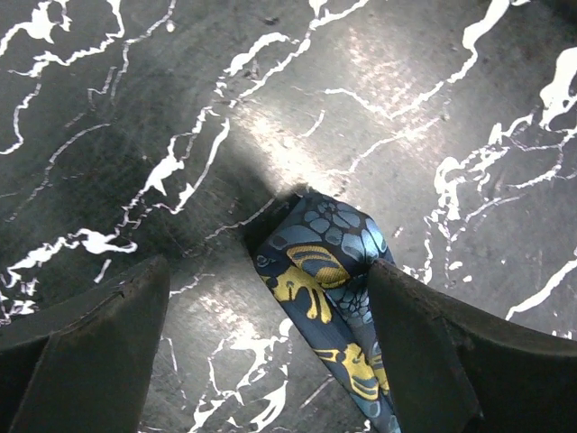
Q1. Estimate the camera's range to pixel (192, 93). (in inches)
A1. 5.9 in

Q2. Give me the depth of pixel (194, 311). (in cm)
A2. 17.1 cm

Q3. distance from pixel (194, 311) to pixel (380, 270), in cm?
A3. 8.6 cm

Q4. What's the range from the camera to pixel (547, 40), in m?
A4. 0.187 m

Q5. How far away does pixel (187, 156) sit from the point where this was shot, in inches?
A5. 6.1 in

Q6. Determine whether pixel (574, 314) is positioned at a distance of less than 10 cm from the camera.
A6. no

